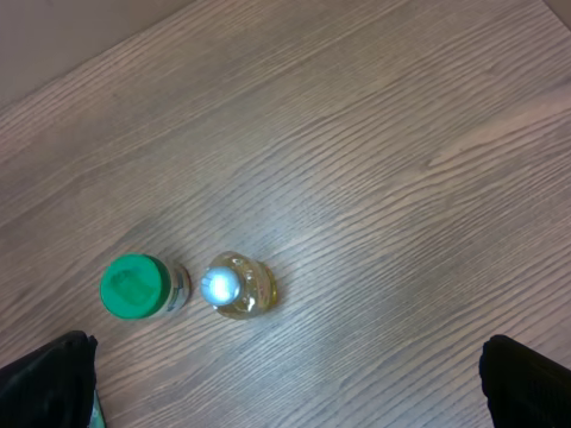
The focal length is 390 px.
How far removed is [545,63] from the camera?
0.476m

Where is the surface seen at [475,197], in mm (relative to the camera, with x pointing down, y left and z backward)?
(-19, -227, -451)

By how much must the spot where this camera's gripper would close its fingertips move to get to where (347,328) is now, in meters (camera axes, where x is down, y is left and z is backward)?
(0.097, -0.069, -0.344)

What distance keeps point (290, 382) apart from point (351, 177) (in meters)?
0.249

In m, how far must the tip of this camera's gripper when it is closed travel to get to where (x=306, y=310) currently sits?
0.362

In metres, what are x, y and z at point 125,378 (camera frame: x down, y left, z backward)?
(0.193, 0.187, -0.457)

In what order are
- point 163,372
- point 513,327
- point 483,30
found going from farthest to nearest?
point 483,30, point 163,372, point 513,327

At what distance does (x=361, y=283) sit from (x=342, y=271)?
0.026 metres

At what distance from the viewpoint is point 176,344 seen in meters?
0.458

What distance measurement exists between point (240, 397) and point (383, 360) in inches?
6.54

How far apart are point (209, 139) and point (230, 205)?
0.305ft

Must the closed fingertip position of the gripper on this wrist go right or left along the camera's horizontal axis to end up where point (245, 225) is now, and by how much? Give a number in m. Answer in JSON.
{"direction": "left", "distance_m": 0.051}

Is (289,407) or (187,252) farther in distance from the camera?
(187,252)

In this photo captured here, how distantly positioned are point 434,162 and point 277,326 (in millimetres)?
273

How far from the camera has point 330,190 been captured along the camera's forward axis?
473mm

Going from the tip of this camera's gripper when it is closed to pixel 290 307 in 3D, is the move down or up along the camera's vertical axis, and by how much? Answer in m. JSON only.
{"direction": "down", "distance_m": 0.074}

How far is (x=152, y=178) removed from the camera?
1.652 feet

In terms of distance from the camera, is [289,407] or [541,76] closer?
[289,407]

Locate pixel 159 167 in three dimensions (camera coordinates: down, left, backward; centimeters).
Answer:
(-6.1, 16.2, -50.6)

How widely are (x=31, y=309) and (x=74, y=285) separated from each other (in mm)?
61

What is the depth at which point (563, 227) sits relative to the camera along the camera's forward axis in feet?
1.421

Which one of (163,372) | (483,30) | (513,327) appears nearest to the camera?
(513,327)

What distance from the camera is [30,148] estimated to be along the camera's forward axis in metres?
0.533

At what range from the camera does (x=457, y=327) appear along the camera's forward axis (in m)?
0.425

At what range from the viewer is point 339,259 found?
45.5 centimetres

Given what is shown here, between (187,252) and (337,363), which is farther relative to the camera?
(187,252)

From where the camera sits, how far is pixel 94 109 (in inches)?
21.01
